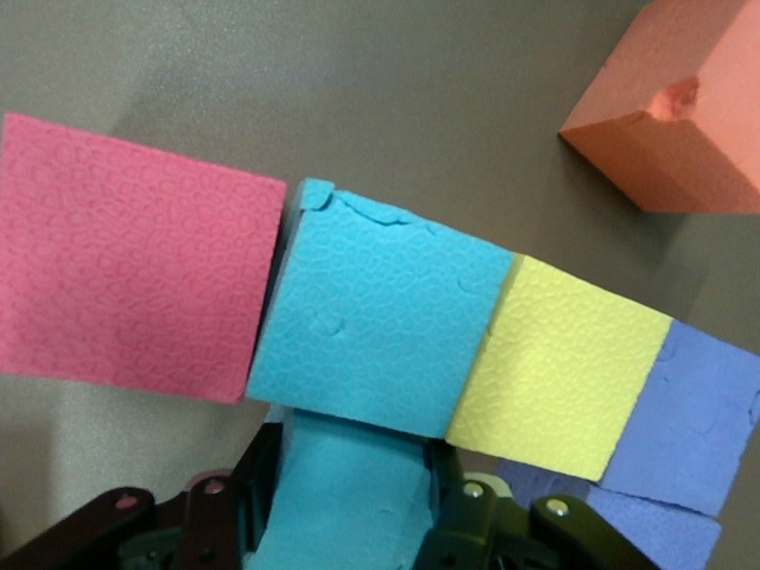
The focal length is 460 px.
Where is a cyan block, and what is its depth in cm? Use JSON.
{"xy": [352, 495], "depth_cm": 13.4}
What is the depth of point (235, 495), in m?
0.113
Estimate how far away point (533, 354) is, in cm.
13.4
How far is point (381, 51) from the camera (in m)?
0.168
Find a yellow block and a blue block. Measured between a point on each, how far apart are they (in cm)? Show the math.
Yellow block: pixel (568, 349), depth ~ 13.7 cm
Blue block: pixel (386, 293), depth ~ 12.2 cm
Offset in the image plane ~ 5.7 cm
Depth offset = 13.7 - 12.2 = 1.5 cm
Total distance = sqrt(offset in the image plane**2 + depth offset**2) = sqrt(5.7**2 + 1.5**2) = 5.9 cm
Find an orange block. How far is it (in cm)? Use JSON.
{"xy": [666, 119], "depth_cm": 14.4}
